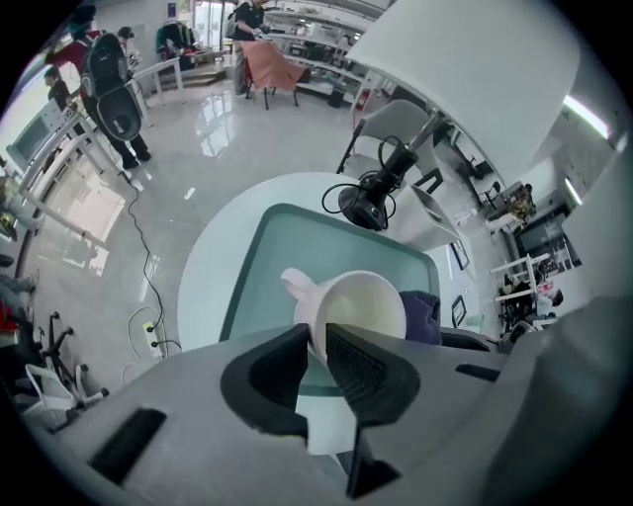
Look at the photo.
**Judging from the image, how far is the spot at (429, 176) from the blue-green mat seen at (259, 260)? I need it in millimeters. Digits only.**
946

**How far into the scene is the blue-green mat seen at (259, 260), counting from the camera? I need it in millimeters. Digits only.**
192

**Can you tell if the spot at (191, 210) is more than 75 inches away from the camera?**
No

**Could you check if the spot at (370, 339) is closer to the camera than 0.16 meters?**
Yes

